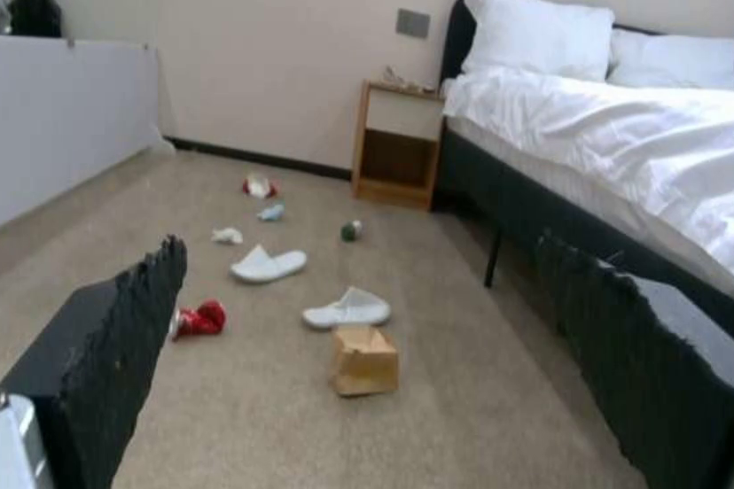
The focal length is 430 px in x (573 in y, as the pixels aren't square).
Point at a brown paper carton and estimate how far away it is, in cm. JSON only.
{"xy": [364, 353], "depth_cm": 91.5}
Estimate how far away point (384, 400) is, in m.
0.939
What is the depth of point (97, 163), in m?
1.784
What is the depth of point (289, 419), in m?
0.840
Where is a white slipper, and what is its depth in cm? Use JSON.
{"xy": [359, 306], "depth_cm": 119.9}
